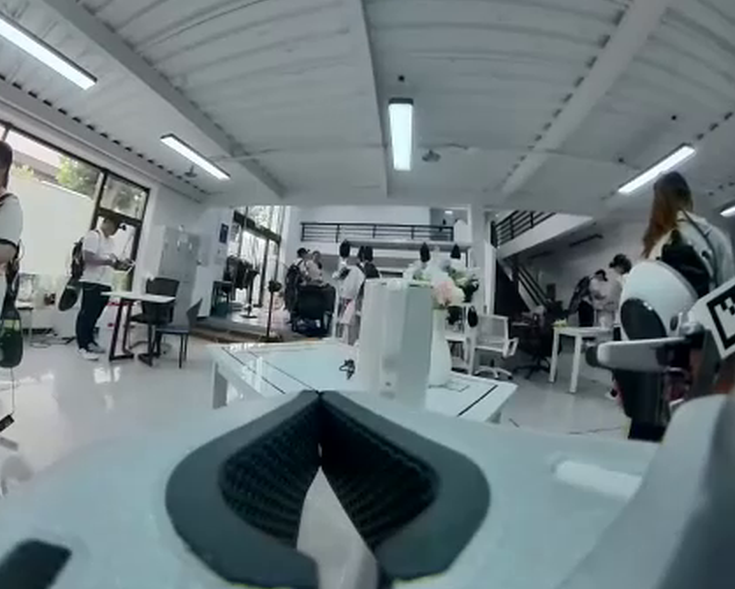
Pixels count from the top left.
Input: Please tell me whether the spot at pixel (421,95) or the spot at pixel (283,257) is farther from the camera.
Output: the spot at pixel (283,257)
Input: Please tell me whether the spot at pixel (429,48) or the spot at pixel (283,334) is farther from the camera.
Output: the spot at pixel (283,334)
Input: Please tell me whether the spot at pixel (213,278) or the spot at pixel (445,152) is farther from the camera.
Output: the spot at pixel (213,278)
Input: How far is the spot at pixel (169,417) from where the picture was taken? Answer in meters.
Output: 1.65 metres
